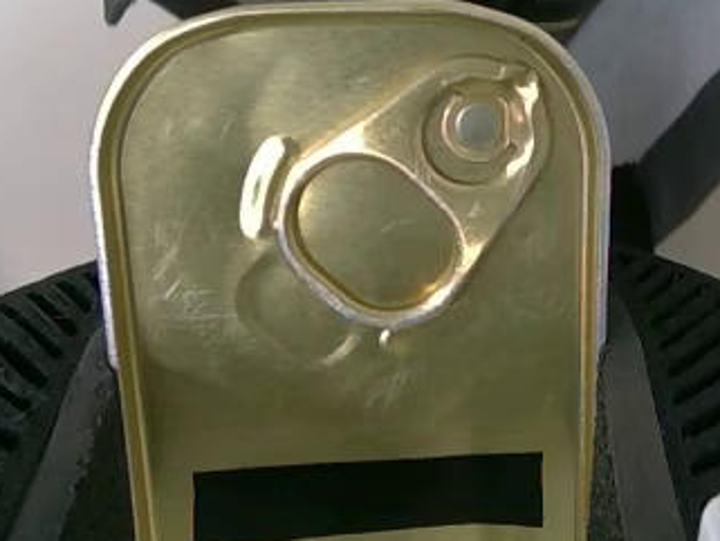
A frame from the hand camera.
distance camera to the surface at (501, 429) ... 10.0 cm.
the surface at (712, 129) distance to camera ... 24.6 cm.
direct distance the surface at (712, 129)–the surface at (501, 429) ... 18.0 cm.
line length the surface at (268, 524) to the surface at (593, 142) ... 5.6 cm.
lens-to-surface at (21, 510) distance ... 7.9 cm.
